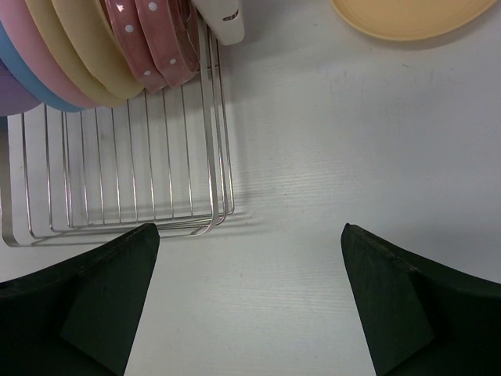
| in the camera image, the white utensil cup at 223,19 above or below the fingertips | above |
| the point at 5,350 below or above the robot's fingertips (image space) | below |
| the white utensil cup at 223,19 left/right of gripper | left |
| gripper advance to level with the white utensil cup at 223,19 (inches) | 10.0 |
